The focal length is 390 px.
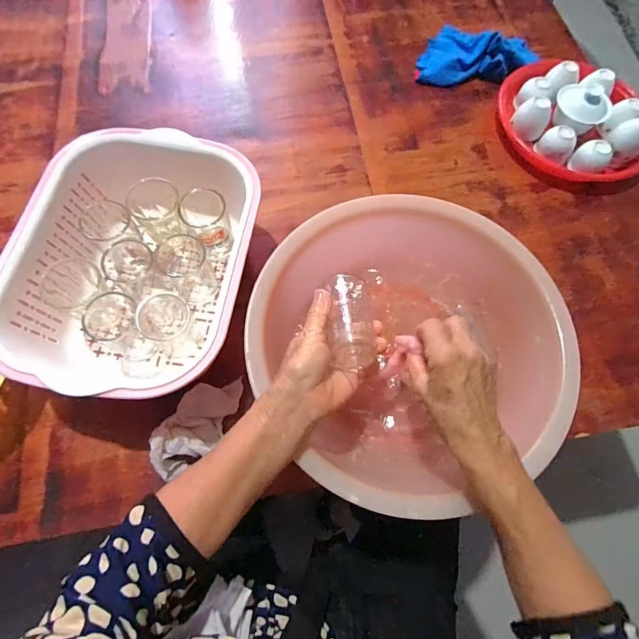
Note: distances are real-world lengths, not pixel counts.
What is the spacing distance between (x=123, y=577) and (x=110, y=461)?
0.195 metres

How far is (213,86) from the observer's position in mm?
651

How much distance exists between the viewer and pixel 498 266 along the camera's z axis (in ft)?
1.496

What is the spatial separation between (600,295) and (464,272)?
0.692 feet

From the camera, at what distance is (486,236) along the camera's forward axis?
17.68 inches

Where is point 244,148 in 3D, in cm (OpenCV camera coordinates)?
(-11.5, -26.5, 60.0)

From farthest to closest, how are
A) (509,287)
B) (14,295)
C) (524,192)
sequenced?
(524,192)
(509,287)
(14,295)

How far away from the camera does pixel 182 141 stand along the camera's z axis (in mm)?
452

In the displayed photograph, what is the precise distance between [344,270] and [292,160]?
8.59 inches

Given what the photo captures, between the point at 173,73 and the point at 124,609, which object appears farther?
the point at 173,73

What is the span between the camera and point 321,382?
33.8 cm

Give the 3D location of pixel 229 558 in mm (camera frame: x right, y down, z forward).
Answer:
(-111, 294, 481)

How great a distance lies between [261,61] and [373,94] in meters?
0.207

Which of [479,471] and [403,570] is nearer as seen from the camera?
[479,471]

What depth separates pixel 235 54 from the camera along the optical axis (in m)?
0.680

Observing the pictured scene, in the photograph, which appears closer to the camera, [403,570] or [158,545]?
[158,545]

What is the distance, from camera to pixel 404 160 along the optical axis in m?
0.602

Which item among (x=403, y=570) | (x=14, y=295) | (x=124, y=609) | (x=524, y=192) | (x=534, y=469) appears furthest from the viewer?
(x=524, y=192)

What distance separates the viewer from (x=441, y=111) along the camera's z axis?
642mm

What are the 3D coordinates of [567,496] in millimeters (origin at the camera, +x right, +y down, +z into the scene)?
(646, 459, 1004)

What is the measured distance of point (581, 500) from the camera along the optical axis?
98.3 cm

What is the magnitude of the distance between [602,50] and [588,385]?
6.004 ft

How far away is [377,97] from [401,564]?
71.4cm
